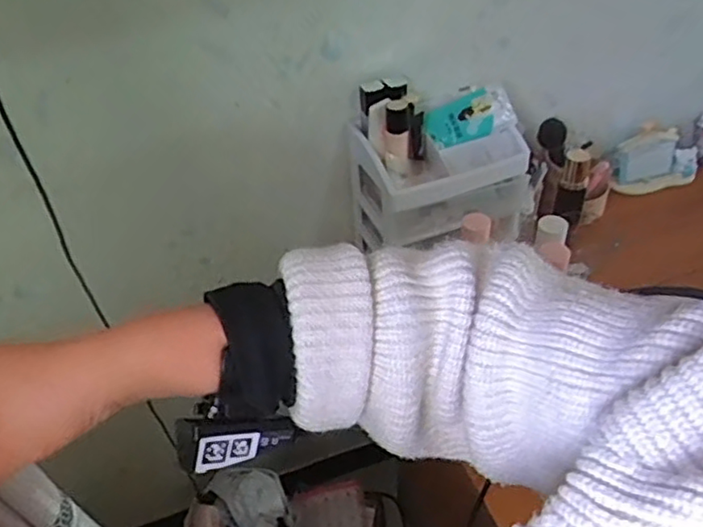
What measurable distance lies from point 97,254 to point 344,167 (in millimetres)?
447

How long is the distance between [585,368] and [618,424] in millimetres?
48

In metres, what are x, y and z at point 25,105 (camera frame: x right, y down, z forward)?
(-0.455, -0.220, 0.867)

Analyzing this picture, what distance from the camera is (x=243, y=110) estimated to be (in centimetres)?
96.5

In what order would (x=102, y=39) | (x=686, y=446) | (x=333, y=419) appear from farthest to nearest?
(x=102, y=39)
(x=333, y=419)
(x=686, y=446)

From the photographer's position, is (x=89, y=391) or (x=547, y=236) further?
(x=547, y=236)

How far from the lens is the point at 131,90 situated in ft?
2.878

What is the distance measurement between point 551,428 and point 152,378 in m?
0.217

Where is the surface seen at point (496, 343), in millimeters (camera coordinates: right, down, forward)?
(80, 44, 353)

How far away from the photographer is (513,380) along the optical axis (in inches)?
13.89

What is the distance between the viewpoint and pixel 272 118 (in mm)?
993

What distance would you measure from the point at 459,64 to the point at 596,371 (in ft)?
3.112

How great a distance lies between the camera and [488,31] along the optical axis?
1061 millimetres

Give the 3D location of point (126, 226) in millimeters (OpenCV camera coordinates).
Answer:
(-377, -63, 1052)

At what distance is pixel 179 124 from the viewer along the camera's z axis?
3.080ft

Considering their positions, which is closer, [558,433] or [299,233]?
[558,433]

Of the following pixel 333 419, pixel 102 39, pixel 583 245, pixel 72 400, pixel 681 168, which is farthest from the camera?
pixel 681 168

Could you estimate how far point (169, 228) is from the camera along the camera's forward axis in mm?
1070

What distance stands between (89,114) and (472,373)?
75.1 centimetres

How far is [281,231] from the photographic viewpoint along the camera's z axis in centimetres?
111.0

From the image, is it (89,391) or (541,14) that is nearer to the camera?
(89,391)

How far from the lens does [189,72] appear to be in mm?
897

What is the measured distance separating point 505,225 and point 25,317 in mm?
831
